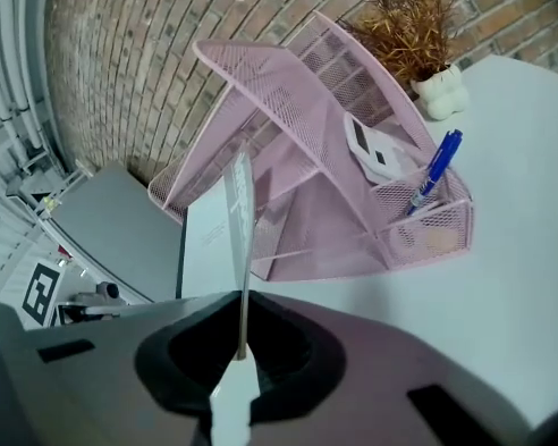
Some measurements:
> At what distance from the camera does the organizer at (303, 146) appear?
10.3 centimeters
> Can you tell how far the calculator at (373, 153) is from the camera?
18.1 centimeters
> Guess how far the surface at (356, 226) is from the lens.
16.7 centimeters
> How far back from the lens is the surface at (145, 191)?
78.1 centimeters
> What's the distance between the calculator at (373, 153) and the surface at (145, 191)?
106.0 centimeters
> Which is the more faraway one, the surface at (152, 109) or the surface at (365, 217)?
the surface at (152, 109)
